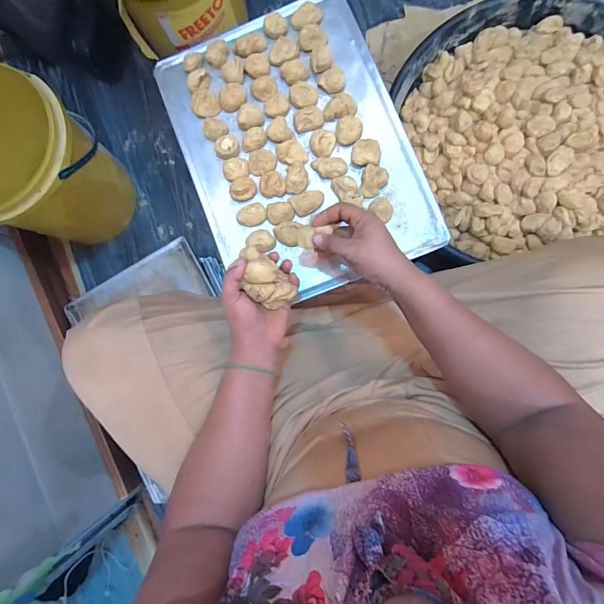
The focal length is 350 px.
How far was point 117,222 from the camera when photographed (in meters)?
0.865

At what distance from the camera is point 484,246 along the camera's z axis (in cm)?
69.5

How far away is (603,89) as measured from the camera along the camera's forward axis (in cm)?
69.5

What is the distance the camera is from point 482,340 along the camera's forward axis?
372 mm

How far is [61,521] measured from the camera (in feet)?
2.067

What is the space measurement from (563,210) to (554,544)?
628 mm

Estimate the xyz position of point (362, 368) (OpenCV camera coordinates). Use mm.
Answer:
(98, 110, 572)

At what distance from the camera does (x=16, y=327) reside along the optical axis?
0.685 metres

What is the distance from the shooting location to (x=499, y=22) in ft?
2.309

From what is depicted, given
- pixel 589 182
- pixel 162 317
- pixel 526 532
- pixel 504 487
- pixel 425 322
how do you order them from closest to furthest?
pixel 526 532
pixel 504 487
pixel 425 322
pixel 162 317
pixel 589 182

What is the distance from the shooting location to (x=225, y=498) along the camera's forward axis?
36.1 cm

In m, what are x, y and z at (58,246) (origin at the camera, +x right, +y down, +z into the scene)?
(-0.662, -0.151, 0.934)

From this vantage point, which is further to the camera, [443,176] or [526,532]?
[443,176]

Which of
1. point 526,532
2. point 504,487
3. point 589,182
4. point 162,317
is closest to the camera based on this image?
point 526,532

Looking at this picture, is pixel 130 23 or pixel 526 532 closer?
pixel 526 532

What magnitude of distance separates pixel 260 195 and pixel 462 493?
0.458 meters

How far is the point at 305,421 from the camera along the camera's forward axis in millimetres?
460

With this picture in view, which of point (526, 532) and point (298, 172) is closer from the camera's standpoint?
point (526, 532)

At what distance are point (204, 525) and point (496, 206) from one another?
27.94 inches

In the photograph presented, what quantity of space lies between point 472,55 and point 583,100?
0.742 ft

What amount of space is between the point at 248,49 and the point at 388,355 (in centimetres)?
53.7

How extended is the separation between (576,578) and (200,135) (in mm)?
635

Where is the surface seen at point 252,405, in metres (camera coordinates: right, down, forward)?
(-0.058, 0.123, 0.410)
